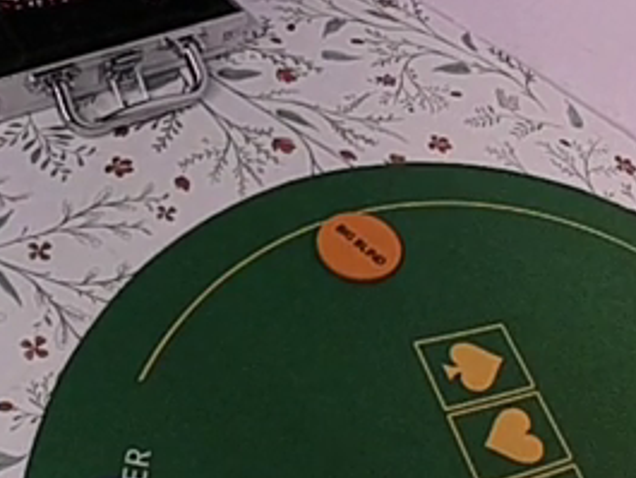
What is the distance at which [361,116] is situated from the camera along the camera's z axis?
0.549 m

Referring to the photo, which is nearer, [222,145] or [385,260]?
[385,260]

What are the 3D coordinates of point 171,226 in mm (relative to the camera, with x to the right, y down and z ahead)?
(-81, -6, 451)

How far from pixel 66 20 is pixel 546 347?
378mm

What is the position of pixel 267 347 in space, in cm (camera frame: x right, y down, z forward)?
(-2.5, 5.4, 40.7)

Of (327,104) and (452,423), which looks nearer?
(452,423)

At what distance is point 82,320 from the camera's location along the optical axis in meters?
0.398

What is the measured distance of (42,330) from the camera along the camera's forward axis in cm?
38.8

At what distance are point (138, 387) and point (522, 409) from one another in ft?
0.630

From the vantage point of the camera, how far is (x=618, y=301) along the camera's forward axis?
47.2 cm

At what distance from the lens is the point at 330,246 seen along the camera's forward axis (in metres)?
0.458

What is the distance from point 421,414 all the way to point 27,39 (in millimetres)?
344

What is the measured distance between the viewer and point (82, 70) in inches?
19.35

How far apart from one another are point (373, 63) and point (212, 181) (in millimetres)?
180

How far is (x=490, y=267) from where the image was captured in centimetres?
47.3

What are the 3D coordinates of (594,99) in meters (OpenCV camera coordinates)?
(0.216, -0.104, 0.609)

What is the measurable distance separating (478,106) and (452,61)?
2.14 inches

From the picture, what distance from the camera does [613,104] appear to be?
598 mm

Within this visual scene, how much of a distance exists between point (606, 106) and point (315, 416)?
1.186 feet

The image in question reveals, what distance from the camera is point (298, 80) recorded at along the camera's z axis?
0.563m

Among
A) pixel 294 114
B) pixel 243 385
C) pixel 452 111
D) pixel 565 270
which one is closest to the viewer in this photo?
pixel 243 385

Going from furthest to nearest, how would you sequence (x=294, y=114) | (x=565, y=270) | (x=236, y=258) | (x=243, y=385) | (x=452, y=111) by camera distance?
(x=452, y=111)
(x=294, y=114)
(x=565, y=270)
(x=236, y=258)
(x=243, y=385)

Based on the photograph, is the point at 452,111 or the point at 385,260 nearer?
the point at 385,260
